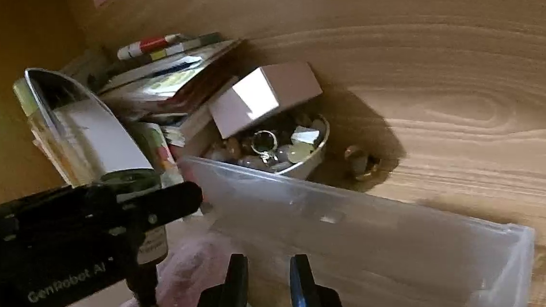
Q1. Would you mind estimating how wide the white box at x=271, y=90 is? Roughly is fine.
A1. 4 centimetres

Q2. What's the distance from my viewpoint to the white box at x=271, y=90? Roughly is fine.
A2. 20 centimetres

